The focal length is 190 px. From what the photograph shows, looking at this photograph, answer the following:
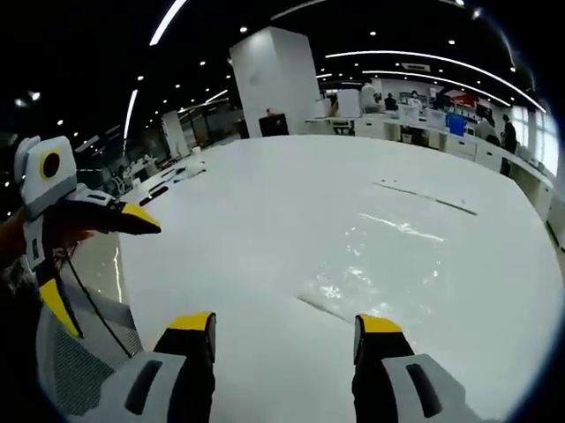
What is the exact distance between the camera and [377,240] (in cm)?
28.2

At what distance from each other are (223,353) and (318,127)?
3.00 meters

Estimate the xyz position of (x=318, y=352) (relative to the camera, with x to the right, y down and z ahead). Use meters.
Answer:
(0.037, 0.134, 0.162)

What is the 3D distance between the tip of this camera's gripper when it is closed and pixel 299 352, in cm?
9.0

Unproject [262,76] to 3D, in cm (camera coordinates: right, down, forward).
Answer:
(-29.6, -216.6, 203.0)

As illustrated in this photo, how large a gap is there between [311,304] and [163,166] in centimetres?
550.9

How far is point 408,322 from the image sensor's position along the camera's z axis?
16.0cm

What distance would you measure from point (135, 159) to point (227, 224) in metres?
6.17

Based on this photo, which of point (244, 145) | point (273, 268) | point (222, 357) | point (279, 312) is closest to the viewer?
point (222, 357)

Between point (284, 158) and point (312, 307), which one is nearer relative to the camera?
point (312, 307)

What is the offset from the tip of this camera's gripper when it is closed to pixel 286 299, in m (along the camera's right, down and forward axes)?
(-0.007, 0.039, 0.100)

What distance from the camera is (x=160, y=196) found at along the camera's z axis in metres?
0.72

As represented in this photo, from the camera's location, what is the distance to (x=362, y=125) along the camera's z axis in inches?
73.09

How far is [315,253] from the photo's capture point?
285 millimetres

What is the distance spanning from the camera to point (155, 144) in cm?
447.8

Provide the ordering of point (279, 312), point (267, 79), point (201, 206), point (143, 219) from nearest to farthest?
point (143, 219) < point (279, 312) < point (201, 206) < point (267, 79)

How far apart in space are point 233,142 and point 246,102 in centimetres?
153.0

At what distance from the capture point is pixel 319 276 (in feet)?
0.81

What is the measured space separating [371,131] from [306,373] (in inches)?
92.83

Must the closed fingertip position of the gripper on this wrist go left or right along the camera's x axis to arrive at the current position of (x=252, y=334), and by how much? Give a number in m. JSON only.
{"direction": "left", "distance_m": 0.048}

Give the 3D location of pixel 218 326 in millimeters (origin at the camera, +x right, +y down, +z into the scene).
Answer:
(-83, 129, 203)

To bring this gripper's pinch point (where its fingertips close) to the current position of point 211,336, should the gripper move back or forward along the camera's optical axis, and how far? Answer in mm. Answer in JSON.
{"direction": "back", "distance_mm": 45}

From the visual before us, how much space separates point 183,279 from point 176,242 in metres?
0.13

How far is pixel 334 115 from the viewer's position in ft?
7.04

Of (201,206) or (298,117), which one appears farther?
(298,117)

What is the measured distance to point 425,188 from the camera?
38.9 centimetres

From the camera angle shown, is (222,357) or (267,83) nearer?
(222,357)
